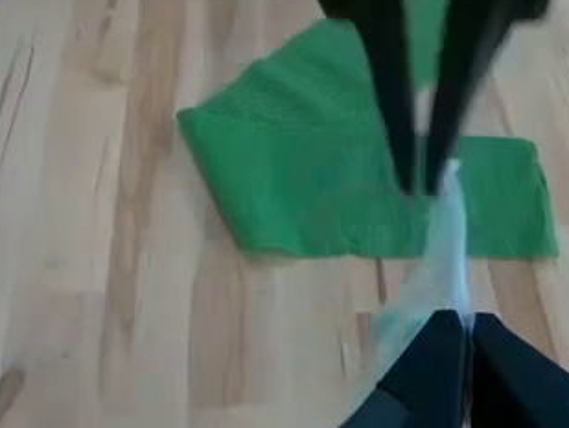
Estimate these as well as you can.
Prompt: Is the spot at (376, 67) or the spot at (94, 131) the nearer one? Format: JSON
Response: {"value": "spot at (376, 67)"}

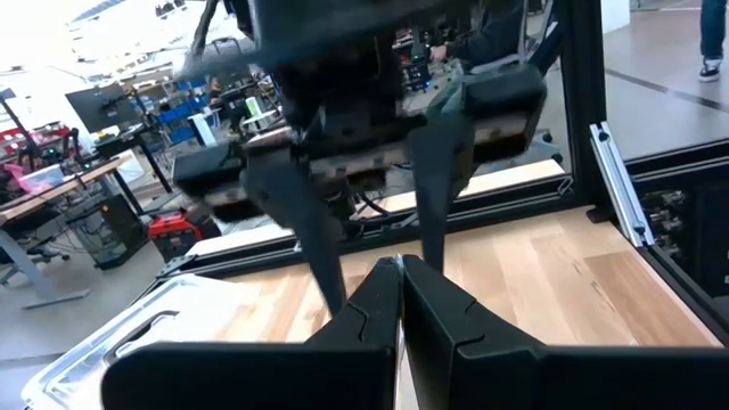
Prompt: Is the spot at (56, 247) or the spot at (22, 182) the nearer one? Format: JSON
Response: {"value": "spot at (22, 182)"}

